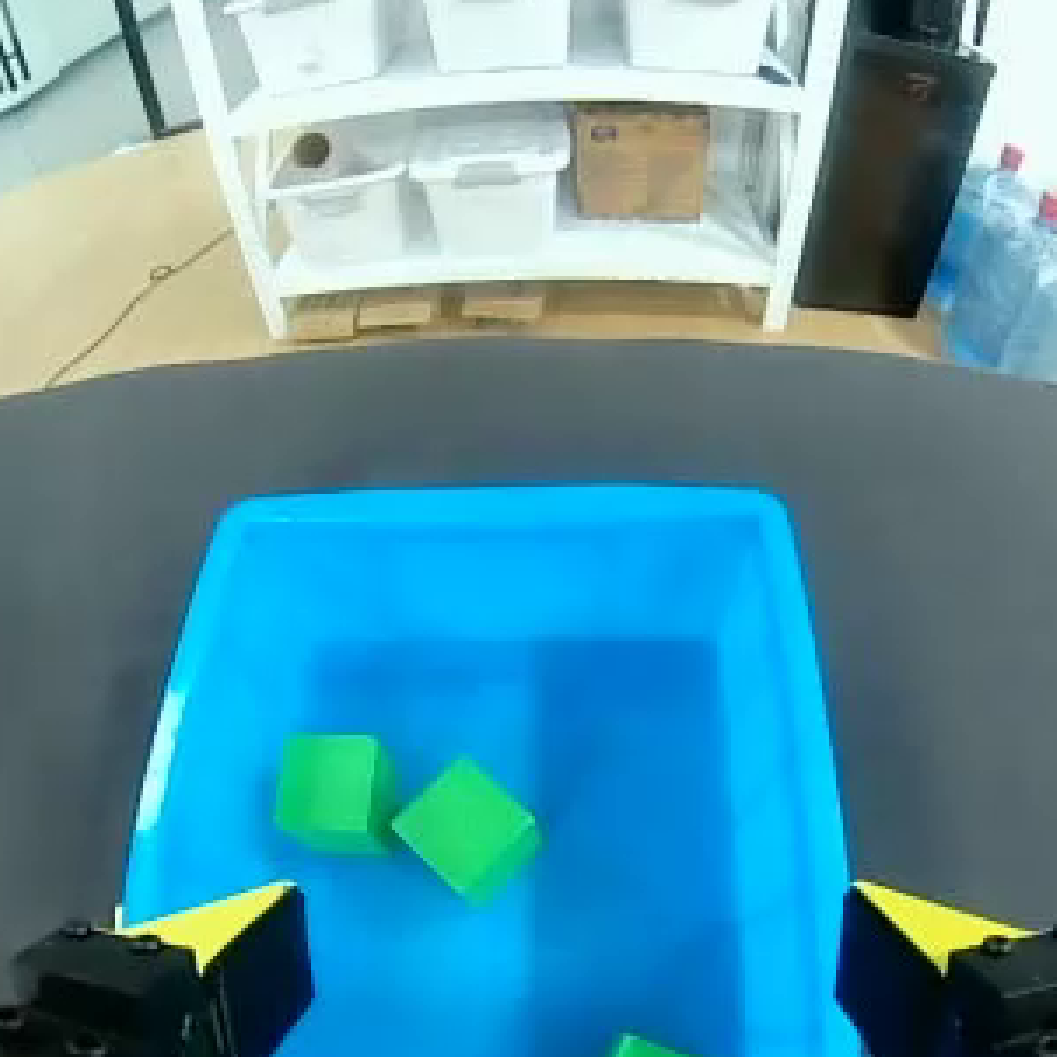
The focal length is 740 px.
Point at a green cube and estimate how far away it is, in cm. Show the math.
Position in the image: (463, 820)
Endpoints: (434, 867), (506, 795)
Apparent size = √((506 − 434)² + (867 − 795)²) = 102 px
Real size ≈ 2.8 cm
Depth = focal length × real size / apparent size = 740 × 2.8 / 102 = 20.3 cm
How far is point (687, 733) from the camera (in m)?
0.244
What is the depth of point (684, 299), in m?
1.520
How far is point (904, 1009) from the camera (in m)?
0.091
